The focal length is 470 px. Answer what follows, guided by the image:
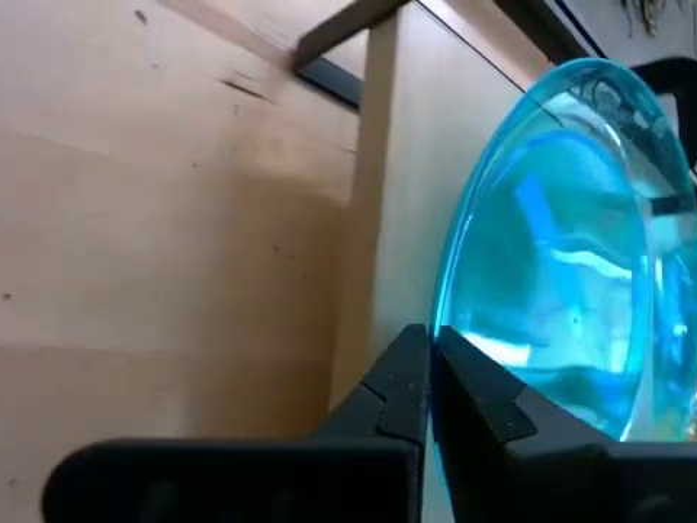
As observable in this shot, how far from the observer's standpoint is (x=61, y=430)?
10.8cm

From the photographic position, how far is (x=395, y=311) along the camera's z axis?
0.362 feet

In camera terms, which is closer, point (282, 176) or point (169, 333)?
point (169, 333)

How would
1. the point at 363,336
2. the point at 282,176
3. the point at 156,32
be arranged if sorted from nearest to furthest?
the point at 363,336 < the point at 156,32 < the point at 282,176

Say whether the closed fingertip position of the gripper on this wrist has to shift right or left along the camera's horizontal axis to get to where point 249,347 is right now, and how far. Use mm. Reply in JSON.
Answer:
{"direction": "left", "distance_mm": 48}

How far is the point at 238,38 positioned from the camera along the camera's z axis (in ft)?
0.46

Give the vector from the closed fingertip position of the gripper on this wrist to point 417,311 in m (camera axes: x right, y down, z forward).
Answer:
(-0.003, -0.008, 0.007)

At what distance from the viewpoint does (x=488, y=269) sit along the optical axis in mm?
131

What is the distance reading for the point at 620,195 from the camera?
167 millimetres

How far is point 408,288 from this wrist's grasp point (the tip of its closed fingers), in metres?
0.02

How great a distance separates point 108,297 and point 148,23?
70 millimetres

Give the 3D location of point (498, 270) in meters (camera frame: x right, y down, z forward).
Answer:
(0.044, 0.003, 0.133)

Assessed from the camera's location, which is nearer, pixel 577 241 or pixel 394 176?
pixel 394 176

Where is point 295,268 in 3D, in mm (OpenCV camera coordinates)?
(-16, 2, 149)

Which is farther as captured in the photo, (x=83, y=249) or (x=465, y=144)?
(x=465, y=144)

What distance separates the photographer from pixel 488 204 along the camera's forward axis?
0.13 meters

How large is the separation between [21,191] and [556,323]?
14.9 centimetres

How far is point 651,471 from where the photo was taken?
1.30 inches

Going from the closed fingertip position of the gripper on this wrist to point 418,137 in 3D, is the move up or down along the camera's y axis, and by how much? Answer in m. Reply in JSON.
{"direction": "up", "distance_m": 0.052}

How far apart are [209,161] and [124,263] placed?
36mm

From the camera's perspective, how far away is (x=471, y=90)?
13.7 cm

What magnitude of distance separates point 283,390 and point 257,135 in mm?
76

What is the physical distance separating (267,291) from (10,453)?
0.223 feet

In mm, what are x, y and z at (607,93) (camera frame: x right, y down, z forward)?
(94, -61, 162)

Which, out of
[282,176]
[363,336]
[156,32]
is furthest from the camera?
[282,176]

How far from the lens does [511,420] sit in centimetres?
6.1

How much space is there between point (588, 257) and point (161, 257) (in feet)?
0.45
